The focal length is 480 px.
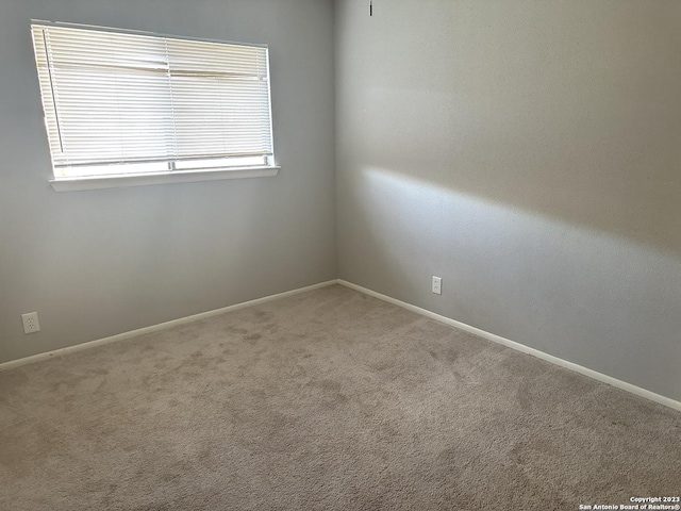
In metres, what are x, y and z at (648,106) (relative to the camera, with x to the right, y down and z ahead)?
(1.39, -0.67, 2.14)

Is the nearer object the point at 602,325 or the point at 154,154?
the point at 602,325

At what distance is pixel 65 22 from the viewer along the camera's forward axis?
8.54ft

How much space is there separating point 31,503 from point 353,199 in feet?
9.09

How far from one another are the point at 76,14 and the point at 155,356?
1.98m

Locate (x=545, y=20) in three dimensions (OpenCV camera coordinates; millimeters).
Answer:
(1041, -1193, 2416)

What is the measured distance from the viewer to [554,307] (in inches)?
105

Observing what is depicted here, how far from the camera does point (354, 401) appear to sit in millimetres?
2357

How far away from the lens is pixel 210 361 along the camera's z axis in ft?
9.16

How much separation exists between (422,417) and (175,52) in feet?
8.58

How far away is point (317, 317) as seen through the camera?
3406 millimetres

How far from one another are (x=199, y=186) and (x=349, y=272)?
1434mm

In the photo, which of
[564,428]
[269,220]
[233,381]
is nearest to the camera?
[564,428]

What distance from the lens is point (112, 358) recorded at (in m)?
2.85

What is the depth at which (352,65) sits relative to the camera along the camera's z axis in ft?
11.7

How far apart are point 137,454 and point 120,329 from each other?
1297mm

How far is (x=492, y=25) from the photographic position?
2.65 meters

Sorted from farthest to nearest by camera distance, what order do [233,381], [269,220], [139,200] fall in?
[269,220]
[139,200]
[233,381]

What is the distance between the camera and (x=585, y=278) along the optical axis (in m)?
2.50

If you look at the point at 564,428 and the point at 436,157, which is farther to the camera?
the point at 436,157

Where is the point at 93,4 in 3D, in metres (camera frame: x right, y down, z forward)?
(-1.39, -1.40, 2.66)

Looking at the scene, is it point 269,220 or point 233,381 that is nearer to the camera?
point 233,381

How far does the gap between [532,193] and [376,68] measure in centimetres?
148
